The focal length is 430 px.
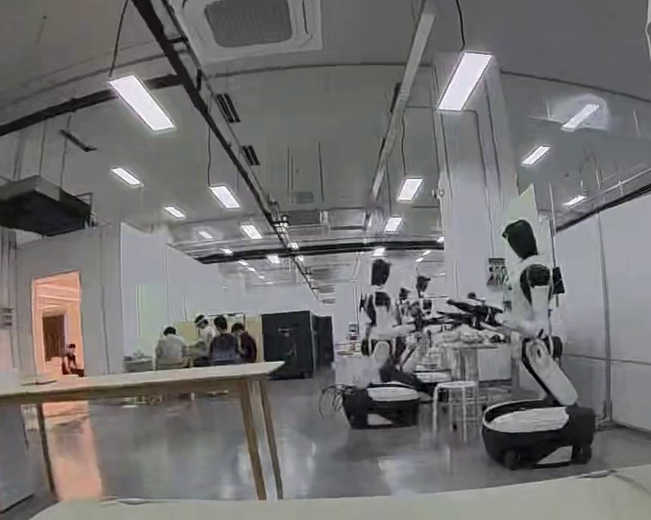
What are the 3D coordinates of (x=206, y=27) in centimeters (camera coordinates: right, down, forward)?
(-91.0, -183.8, 305.2)

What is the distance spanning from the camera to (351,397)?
3.677 m

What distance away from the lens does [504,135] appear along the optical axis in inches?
240.74

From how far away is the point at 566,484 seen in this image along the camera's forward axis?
869 mm

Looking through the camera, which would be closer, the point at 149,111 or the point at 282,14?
the point at 282,14

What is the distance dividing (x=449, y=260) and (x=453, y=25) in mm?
3401

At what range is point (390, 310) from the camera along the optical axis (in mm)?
3803

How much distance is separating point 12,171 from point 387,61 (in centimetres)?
657.3

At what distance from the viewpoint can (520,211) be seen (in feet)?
12.288

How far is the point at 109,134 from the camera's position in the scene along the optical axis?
7.682m

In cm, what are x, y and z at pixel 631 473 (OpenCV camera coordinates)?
(82.8, 52.3, 85.8)

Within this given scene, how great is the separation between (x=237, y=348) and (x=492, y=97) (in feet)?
18.137

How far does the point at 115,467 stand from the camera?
307.3 cm

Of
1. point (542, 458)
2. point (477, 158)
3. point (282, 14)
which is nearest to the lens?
point (542, 458)

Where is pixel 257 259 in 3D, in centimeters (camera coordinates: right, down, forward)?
(-131.7, -4.2, 839.6)

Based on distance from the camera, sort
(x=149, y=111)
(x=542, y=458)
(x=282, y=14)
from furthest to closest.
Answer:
(x=149, y=111) > (x=282, y=14) > (x=542, y=458)

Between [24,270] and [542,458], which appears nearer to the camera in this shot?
[542,458]

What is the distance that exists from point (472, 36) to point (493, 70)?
882 mm

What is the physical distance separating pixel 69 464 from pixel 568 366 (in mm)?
4709

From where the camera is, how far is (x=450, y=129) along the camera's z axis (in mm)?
6258

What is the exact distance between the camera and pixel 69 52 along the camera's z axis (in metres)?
4.537

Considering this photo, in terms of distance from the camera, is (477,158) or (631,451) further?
(477,158)

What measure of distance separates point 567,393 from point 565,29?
210.24 inches
